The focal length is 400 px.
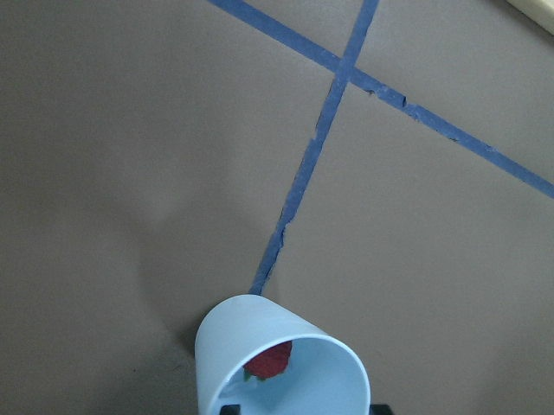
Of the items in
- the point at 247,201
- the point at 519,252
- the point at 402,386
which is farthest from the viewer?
the point at 519,252

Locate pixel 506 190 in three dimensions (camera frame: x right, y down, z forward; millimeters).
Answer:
(175, -15, 306)

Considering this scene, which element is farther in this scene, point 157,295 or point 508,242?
point 508,242

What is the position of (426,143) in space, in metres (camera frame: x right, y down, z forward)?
(0.102, -0.046, 0.275)

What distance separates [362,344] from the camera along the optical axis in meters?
0.280

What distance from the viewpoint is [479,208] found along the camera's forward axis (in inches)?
11.78

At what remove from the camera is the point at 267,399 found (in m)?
0.230

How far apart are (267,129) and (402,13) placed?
0.117m

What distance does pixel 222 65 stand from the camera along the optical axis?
0.222 m

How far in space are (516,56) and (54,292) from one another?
33.9 cm

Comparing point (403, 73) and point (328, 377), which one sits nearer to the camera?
point (328, 377)

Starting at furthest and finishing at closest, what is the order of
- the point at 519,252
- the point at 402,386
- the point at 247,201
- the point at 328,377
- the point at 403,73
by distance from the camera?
the point at 519,252, the point at 402,386, the point at 403,73, the point at 247,201, the point at 328,377

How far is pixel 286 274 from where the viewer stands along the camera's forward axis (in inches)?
9.94

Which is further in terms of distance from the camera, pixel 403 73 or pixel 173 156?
pixel 403 73

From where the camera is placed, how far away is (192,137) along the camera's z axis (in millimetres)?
222

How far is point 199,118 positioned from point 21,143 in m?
0.088

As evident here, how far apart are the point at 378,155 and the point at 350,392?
0.146m

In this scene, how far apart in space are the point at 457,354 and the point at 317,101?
22.2 centimetres

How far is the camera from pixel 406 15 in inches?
10.12

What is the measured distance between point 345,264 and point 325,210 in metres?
0.040

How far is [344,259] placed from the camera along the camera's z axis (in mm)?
266

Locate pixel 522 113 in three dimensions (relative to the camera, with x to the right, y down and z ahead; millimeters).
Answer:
(184, -72, 301)

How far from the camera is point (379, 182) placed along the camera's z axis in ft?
0.875
